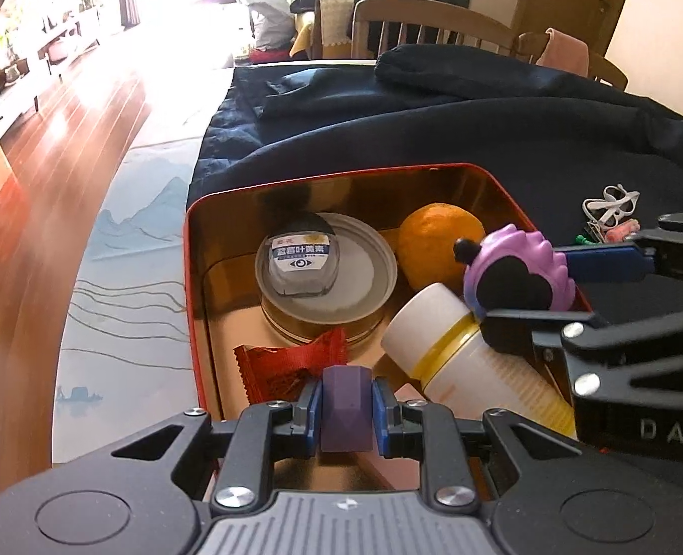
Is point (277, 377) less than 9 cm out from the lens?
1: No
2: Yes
1: No
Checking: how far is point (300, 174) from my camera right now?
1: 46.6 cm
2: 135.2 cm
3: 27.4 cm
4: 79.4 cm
3: 27.4 cm
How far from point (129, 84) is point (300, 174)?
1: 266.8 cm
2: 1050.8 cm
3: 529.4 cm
1: 266.8 cm
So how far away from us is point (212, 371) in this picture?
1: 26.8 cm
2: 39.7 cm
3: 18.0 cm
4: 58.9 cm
3: 18.0 cm
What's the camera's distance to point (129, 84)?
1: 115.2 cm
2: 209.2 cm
2: 209.2 cm
